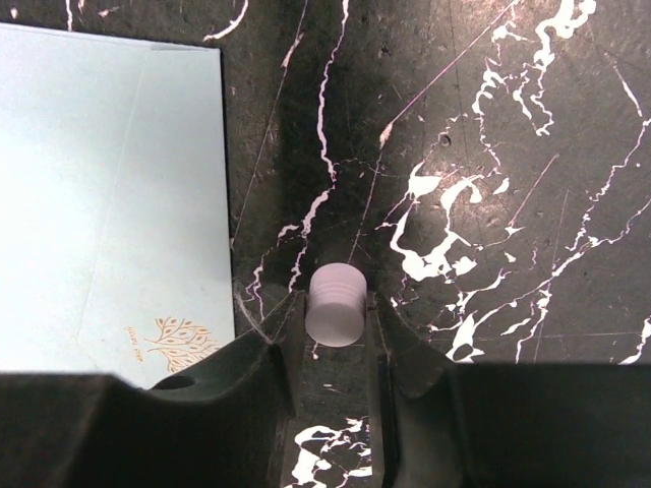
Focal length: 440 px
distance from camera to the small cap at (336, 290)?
Looks like 14.1 centimeters.
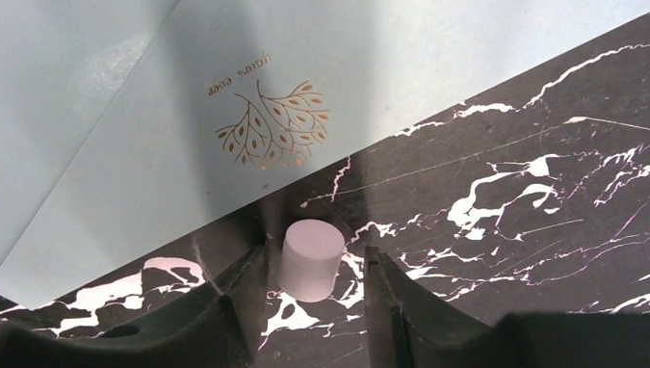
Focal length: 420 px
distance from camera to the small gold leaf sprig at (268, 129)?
Looks like 12.1 centimeters.
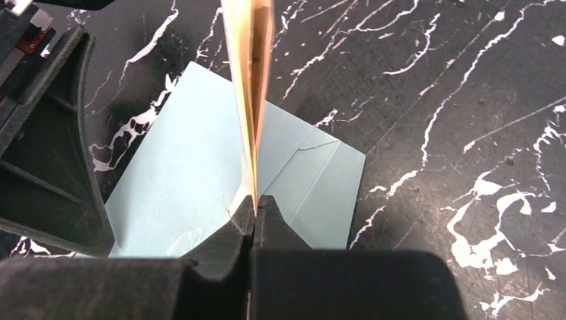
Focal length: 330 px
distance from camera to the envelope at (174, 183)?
Looks like 19.6 centimeters.
